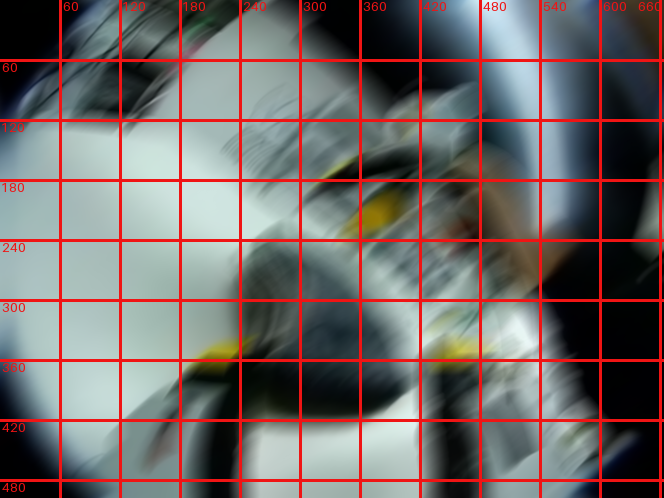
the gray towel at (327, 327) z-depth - 0.14 m
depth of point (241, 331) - 0.16 m
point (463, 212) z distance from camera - 4.03 m
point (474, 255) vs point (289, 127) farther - point (474, 255)
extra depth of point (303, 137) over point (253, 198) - 1.23 m
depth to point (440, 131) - 0.19 m
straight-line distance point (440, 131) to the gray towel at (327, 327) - 0.22 m
